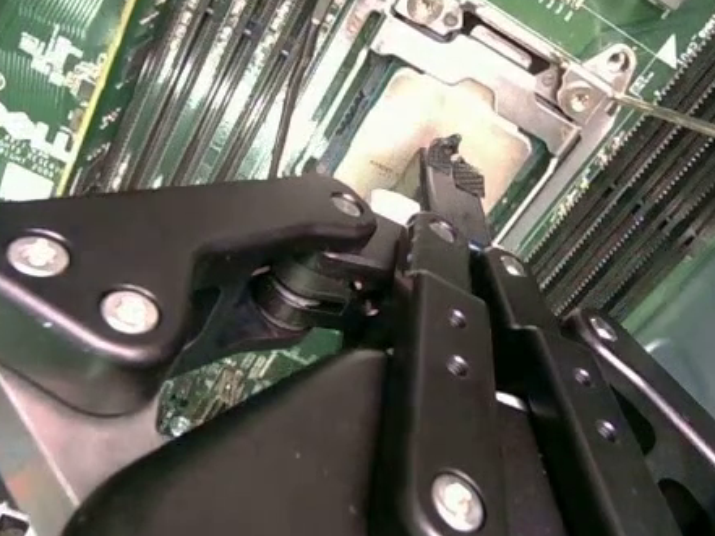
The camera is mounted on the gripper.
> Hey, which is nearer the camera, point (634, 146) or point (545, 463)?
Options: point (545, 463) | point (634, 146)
point (545, 463)
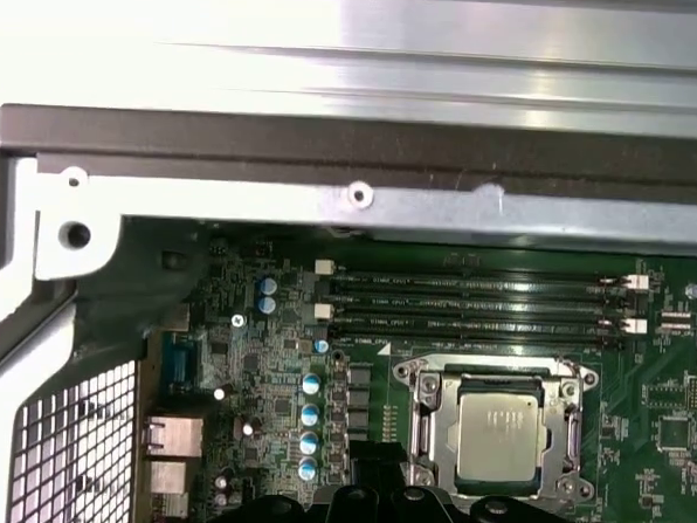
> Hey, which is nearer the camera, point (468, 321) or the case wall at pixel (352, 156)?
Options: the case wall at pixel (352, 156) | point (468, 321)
the case wall at pixel (352, 156)
